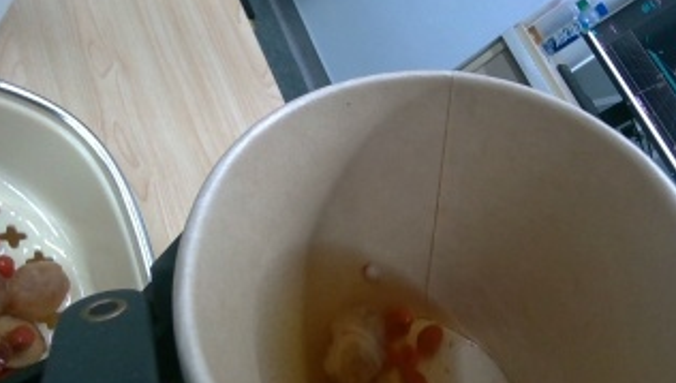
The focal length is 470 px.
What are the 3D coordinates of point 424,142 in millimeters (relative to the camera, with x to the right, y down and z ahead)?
(19, -11, 102)

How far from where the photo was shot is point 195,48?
1.418 feet

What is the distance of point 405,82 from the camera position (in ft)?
0.303

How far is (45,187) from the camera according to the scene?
0.161m

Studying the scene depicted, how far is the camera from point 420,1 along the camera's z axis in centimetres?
150.3

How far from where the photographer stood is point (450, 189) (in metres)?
0.110

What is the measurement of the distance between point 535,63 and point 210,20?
3.626 feet

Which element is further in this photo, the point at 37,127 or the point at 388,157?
the point at 37,127

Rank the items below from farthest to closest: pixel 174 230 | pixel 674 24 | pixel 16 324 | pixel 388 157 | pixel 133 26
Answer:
pixel 674 24
pixel 133 26
pixel 174 230
pixel 16 324
pixel 388 157

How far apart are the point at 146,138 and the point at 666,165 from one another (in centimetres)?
166.0

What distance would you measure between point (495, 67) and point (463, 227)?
1.392 metres

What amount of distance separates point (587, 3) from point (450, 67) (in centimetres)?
43.7

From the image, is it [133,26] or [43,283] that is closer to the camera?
[43,283]

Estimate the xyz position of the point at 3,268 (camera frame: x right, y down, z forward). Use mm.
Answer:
(-96, 22, 142)

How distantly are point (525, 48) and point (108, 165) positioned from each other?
4.496 feet

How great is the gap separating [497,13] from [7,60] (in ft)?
4.403

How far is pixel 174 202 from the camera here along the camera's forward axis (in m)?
0.335

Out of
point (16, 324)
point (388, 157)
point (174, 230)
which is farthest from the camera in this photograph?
point (174, 230)

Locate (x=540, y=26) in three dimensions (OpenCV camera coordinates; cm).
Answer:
(61.0, -49.7, 134.0)

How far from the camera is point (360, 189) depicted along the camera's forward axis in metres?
0.107

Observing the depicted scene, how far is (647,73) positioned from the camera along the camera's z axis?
147.0 centimetres

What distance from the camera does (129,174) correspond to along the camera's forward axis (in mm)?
321

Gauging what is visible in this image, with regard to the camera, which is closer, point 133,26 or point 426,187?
point 426,187
